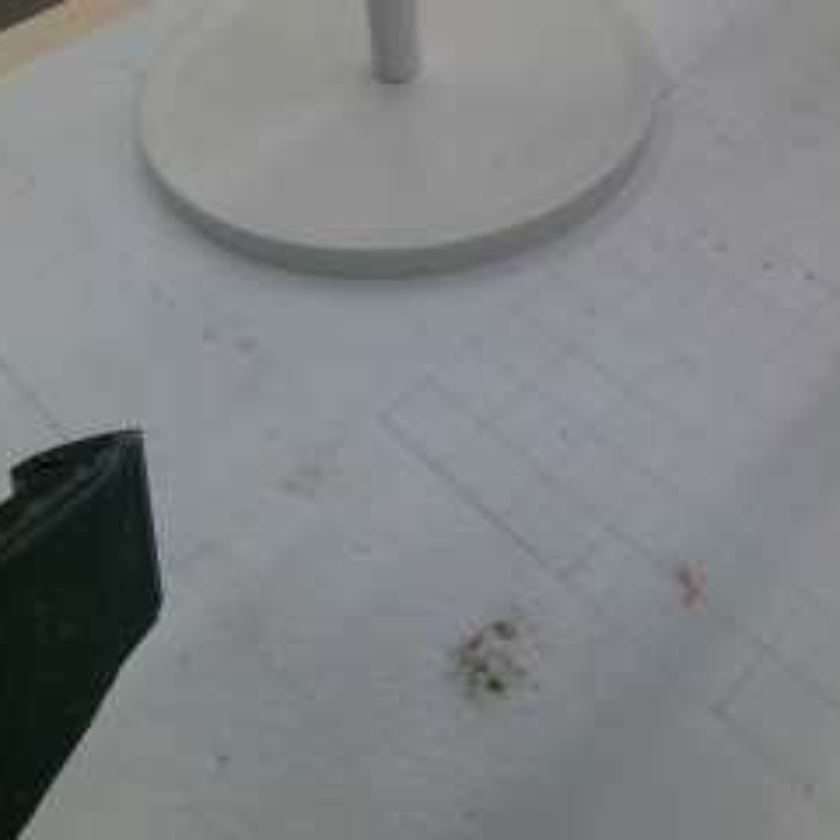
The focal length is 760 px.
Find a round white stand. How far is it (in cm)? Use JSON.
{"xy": [355, 176], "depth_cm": 27.8}
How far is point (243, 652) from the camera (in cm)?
19.7
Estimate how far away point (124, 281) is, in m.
0.271
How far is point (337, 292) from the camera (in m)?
0.263
